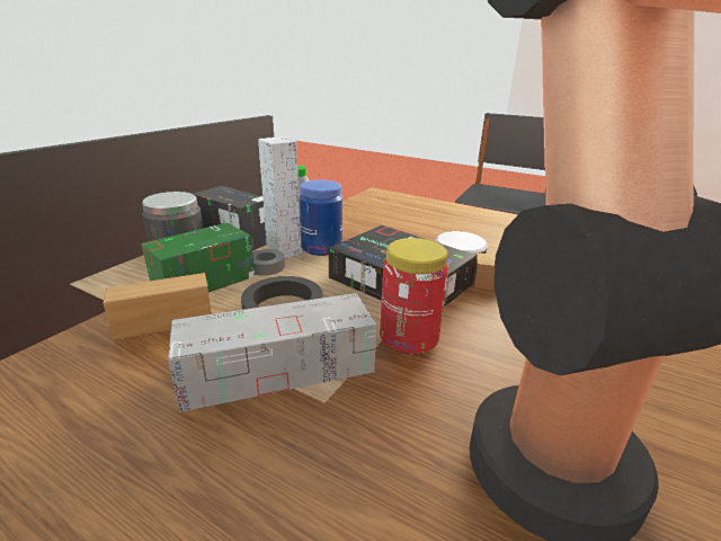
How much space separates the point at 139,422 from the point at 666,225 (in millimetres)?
434

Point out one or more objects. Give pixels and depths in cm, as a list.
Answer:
- box (269, 349): 40.2 cm

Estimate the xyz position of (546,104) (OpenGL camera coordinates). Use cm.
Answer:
(11.7, 10.4, -26.6)

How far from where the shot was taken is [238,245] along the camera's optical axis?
0.606 m

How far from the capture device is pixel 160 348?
0.486 metres

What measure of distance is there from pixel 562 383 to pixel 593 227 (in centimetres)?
11.2

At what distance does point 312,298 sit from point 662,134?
1.330 feet

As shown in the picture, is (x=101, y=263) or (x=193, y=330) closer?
(x=193, y=330)

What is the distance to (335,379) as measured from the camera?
1.458ft

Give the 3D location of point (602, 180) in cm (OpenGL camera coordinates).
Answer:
(13.6, 5.0, -23.9)

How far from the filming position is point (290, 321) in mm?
429

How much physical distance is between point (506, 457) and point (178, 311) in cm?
39.1

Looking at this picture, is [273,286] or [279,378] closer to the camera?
[279,378]

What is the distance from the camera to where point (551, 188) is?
0.269 m

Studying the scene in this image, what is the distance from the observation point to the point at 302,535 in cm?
30.2

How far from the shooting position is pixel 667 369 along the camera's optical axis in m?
0.476

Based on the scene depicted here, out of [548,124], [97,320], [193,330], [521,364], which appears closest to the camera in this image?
[548,124]

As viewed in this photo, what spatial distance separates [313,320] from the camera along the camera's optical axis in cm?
43.2
